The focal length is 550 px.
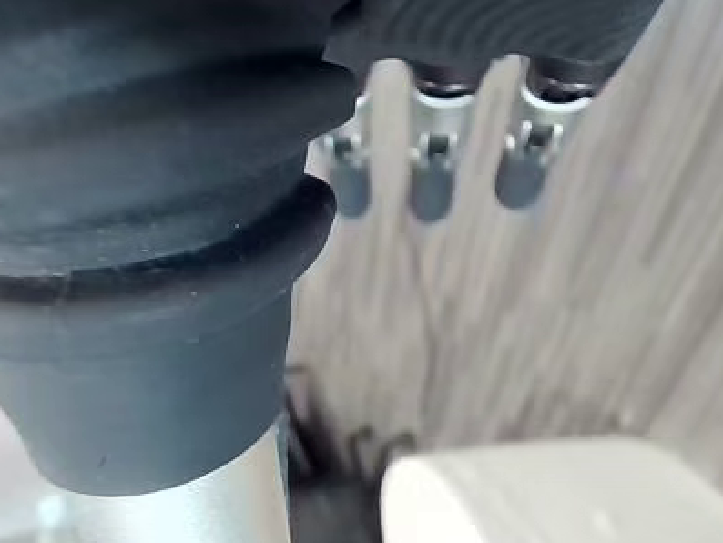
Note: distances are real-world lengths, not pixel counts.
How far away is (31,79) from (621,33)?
0.074m

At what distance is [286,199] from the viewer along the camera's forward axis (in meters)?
0.064

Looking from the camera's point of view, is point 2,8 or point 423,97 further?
point 423,97

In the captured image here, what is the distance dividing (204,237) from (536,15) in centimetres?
5.3

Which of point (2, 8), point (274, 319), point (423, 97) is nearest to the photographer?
point (2, 8)

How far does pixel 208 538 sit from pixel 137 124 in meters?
0.071

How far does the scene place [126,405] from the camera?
0.235 feet

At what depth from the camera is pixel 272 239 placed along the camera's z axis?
0.061m

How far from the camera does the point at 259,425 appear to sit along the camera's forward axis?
0.087 m

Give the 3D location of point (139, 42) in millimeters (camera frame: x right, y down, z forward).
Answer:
(-18, -19, 46)

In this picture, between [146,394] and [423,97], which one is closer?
[146,394]

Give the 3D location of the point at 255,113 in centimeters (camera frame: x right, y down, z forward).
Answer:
(-1.0, -1.5, 5.2)

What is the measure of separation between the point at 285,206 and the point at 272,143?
0.033 ft

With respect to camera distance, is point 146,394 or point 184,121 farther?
point 146,394

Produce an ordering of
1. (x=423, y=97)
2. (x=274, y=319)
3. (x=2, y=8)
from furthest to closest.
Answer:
(x=423, y=97), (x=274, y=319), (x=2, y=8)

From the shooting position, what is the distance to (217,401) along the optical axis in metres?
0.077

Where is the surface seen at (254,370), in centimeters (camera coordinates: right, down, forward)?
(-1.4, 1.3, 7.5)

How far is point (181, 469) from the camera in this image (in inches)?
3.29

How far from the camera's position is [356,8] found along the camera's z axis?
66 millimetres

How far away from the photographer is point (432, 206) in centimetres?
17.9

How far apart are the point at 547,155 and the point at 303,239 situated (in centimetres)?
10.2

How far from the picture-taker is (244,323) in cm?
6.5
